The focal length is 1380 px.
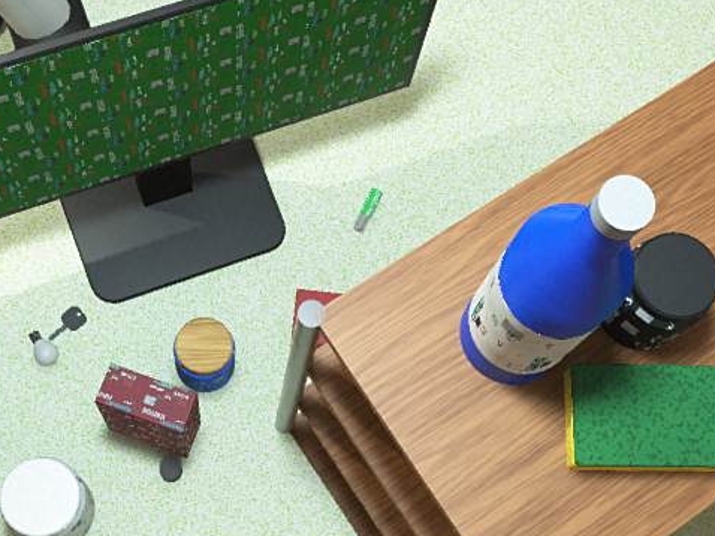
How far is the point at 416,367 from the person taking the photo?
988 mm

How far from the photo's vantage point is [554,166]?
1040 millimetres

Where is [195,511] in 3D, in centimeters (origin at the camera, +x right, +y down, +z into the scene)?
(-16.9, 25.3, 143.2)

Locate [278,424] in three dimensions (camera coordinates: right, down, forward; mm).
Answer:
(-81, 161, 1420)

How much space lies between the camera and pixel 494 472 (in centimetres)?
97.3

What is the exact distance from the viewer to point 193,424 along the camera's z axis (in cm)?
137.2

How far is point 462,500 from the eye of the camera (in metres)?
0.965

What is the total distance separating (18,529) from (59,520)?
38 mm

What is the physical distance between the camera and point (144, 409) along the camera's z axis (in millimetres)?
1289

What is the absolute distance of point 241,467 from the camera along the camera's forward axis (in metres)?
1.449

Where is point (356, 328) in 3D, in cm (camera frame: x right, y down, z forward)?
(-0.1, 4.4, 99.2)

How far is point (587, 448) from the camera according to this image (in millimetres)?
955

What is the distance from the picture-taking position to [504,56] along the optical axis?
1605 mm
